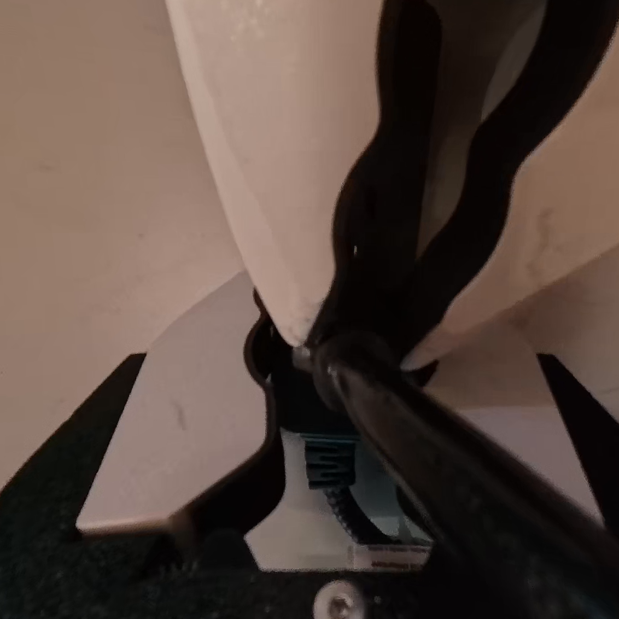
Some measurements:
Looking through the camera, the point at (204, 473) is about three inches away.
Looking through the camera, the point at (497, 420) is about three inches away.
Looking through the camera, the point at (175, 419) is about three inches away.
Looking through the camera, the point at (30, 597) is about two inches away.
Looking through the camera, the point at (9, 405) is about seven inches away.
